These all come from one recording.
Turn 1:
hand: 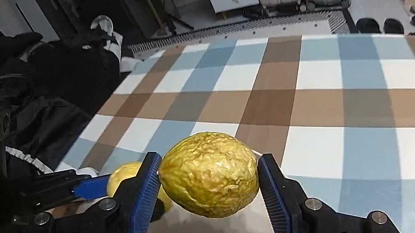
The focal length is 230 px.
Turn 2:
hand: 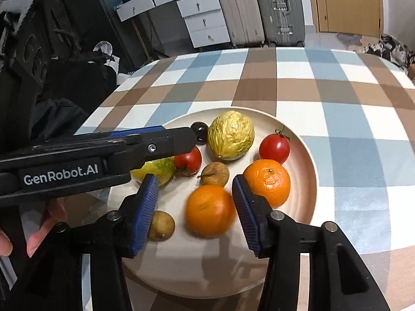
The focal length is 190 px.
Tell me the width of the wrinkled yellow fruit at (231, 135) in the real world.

Approx. 4.9 cm.

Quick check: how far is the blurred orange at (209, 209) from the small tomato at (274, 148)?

Approx. 7.8 cm.

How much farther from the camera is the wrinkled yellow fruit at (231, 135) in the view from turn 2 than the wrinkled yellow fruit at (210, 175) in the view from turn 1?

6.4 cm.

